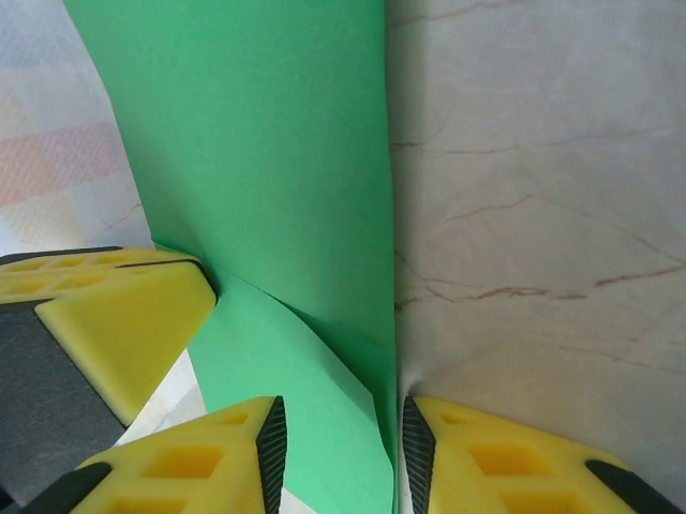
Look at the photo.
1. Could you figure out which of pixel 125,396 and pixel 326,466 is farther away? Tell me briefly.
The more distant is pixel 326,466.
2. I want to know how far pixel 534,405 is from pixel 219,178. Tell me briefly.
The distance is about 8.0 cm.
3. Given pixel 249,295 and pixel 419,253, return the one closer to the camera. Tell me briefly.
Pixel 419,253 is the nearer one.
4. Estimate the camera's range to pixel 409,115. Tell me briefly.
About 6.4 cm from the camera.
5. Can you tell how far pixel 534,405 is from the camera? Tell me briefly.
Approximately 7.2 cm.
